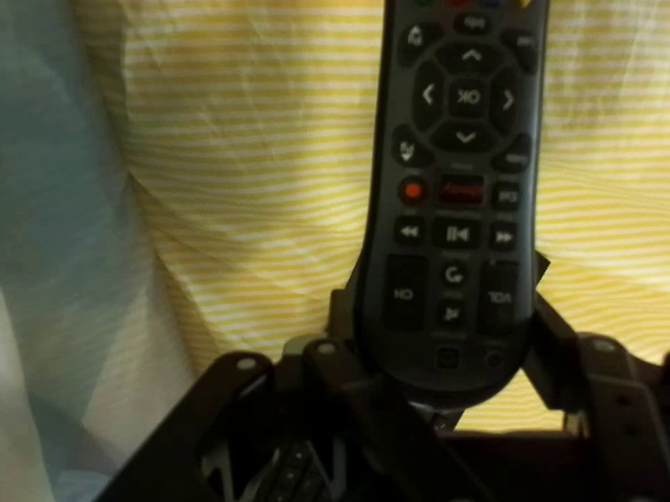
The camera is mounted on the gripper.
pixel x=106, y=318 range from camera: 13.1 in
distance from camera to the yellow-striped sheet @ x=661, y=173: 13.6 in
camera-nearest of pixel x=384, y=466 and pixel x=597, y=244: pixel x=384, y=466
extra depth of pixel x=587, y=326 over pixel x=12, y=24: 5.6 in
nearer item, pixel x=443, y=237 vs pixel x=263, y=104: pixel x=443, y=237
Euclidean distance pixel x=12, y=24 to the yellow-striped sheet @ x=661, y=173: 15.6 in
